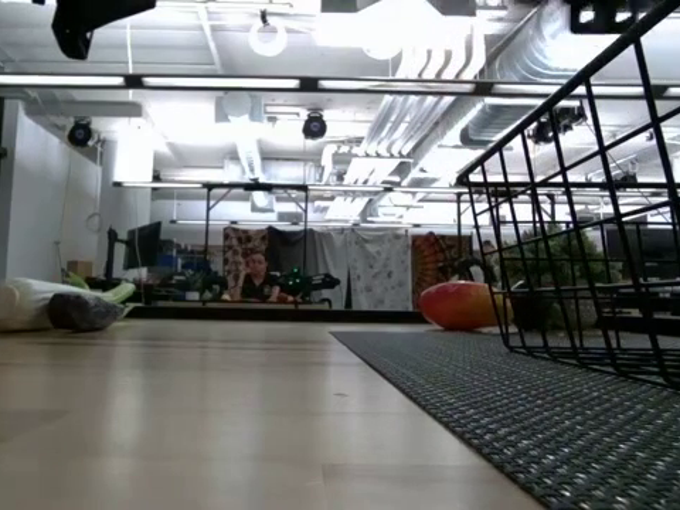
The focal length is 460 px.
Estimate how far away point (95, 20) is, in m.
0.441
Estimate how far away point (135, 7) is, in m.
0.442
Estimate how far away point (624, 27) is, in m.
0.380
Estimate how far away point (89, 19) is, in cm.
43.8
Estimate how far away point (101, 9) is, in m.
0.440
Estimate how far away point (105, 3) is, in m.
0.442
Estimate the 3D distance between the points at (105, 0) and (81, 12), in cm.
2.5
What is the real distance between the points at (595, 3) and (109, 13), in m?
0.438
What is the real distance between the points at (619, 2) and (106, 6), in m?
0.450
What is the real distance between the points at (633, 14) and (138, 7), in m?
0.435
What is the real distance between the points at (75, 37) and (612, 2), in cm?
48.3
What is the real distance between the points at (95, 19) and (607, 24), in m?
0.455
